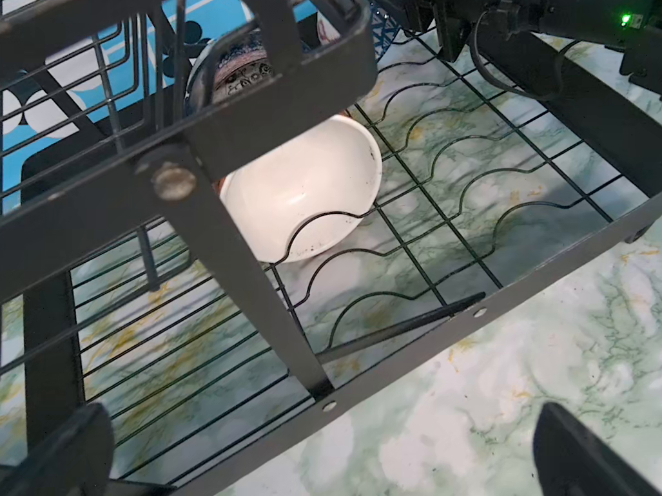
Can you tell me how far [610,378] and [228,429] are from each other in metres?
0.24

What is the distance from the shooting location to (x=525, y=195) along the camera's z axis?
34.1cm

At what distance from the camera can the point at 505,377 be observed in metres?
0.29

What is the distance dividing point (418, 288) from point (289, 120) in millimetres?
247

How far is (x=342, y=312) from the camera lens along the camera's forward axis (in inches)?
12.58

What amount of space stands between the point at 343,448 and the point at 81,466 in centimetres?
21.9

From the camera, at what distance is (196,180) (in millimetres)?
89

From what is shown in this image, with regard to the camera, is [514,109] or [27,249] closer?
[27,249]

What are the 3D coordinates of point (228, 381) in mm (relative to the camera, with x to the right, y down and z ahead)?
(-72, 85, 318)

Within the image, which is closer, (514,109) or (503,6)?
(503,6)

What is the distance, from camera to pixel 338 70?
90 mm

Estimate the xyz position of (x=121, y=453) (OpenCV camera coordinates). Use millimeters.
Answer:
(-142, 127, 308)

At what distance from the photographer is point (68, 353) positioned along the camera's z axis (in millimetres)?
320

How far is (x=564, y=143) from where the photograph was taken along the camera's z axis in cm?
35.4

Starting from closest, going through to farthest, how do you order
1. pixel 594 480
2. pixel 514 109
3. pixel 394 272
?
pixel 594 480 → pixel 394 272 → pixel 514 109

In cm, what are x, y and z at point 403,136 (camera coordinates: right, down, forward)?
(6.5, -9.5, 38.3)

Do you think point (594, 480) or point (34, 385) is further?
point (34, 385)

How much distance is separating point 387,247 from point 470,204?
7.3 cm

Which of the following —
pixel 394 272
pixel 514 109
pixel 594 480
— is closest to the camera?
pixel 594 480

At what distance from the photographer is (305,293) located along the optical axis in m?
0.33

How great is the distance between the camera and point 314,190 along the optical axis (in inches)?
13.36

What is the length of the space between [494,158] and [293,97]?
1.010ft

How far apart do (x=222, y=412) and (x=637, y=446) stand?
0.25m
